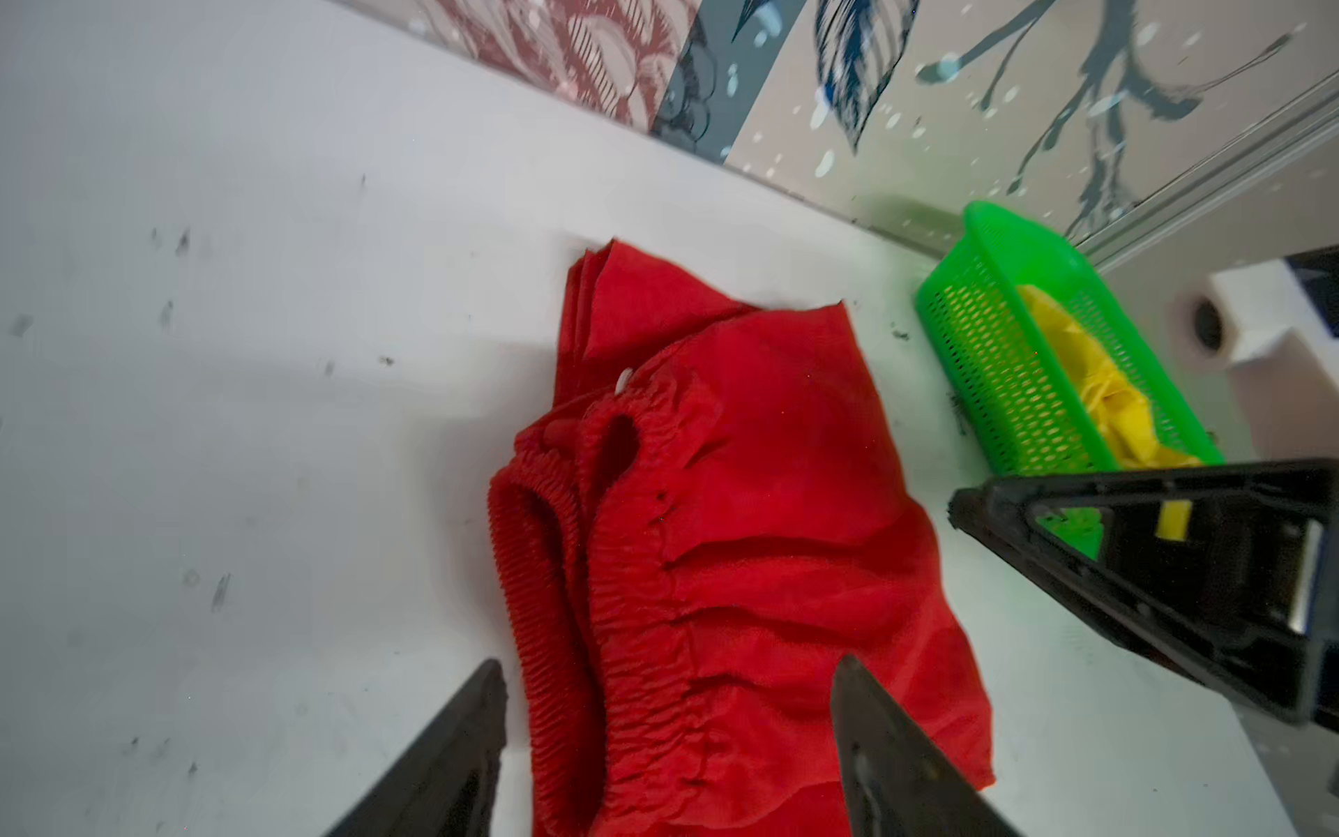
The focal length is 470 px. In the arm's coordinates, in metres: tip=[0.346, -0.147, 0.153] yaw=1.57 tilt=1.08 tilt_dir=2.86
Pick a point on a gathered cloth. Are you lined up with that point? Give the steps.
Gathered cloth: pixel (761, 508)
Spot straight below the gripper: (532, 698)
Offset right in the picture ≈ 0.117 m
Offset up in the picture ≈ 0.088 m
Picture right, in the arm's axes = (cos(yaw), sin(yaw)) = (cos(1.57), sin(1.57)) = (0.001, 1.000)
Picture up, in the arm's axes = (-sin(yaw), cos(yaw)) = (-1.000, 0.001)
Move = offset right * picture right + offset up * picture up = 0.117 * (0.001, 1.000) + 0.088 * (-1.000, 0.001) = (-0.088, 0.117) m
Goal = tip + move = (0.346, -0.147) + (-0.088, 0.117) = (0.258, -0.030) m
Length of the move = sqrt((-0.088)^2 + 0.117^2) = 0.146 m
Lined up (within 0.02 m)? 0.146 >= 0.02, so no
